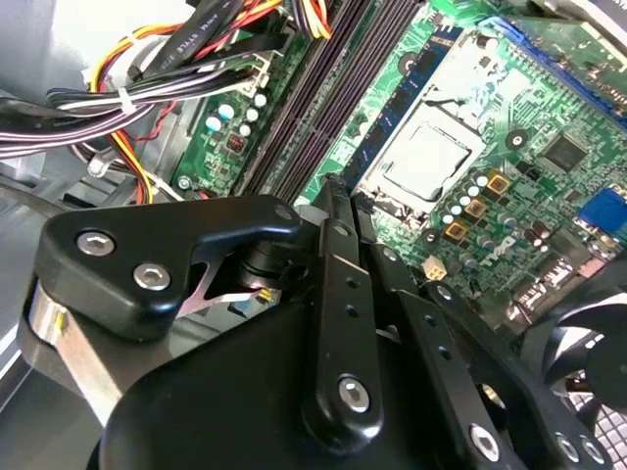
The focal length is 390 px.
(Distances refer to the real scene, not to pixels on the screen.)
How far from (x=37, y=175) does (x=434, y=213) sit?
0.209 m

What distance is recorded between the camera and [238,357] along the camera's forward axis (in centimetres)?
6.8

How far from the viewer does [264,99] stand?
0.191 meters

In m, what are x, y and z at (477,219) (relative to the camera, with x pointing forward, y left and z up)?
(0.240, -0.102, 0.008)

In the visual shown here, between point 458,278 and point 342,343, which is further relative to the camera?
point 458,278

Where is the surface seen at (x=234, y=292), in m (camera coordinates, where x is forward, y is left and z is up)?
(0.106, 0.021, -0.016)

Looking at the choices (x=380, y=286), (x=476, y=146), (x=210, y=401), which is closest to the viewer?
(x=210, y=401)

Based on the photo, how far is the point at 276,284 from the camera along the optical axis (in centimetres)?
11.0

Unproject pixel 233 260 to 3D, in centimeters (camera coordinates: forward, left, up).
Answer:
(10.8, 2.2, -0.8)

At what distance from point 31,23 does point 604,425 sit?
1.115 ft

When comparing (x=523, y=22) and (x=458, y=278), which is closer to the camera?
(x=523, y=22)

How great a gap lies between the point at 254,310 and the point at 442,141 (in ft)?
0.582

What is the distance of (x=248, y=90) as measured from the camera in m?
0.177

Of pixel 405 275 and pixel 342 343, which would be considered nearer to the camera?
pixel 342 343

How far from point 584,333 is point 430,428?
0.592 feet

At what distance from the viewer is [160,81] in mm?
139

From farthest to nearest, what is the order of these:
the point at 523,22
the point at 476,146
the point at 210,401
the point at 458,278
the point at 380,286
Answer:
1. the point at 458,278
2. the point at 476,146
3. the point at 523,22
4. the point at 380,286
5. the point at 210,401

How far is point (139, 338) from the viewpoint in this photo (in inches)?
2.73

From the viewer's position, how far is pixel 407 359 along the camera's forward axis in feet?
0.279

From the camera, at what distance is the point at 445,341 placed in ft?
0.285

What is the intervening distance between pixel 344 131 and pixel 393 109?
0.092ft

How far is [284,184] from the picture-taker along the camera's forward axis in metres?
0.223

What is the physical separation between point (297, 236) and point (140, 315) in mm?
56
